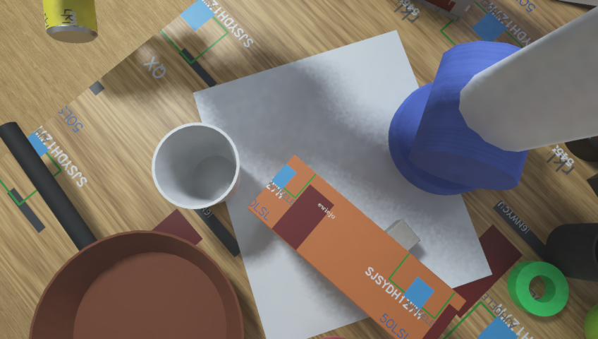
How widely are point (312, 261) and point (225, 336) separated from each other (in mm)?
213

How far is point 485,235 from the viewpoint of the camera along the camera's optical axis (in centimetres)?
50.2

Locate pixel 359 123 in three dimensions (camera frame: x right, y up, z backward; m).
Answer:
(0.080, 0.061, -0.525)

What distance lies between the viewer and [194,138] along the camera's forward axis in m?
0.450

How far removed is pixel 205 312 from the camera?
1.587 feet

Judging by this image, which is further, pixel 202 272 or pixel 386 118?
pixel 386 118

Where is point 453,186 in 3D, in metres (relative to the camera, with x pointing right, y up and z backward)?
(0.187, -0.020, -0.477)

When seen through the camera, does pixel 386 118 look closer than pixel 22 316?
Yes

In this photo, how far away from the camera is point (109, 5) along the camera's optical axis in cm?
120.8

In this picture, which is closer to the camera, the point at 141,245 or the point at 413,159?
the point at 413,159

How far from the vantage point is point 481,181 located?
0.418 metres

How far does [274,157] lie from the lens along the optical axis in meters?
0.517

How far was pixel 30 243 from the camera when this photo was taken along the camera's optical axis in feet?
1.642

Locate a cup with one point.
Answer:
[196, 166]

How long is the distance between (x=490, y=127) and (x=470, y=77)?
65 mm

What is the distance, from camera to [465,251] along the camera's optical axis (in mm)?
499

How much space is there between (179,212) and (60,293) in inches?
6.31

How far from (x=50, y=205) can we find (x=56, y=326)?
142 mm
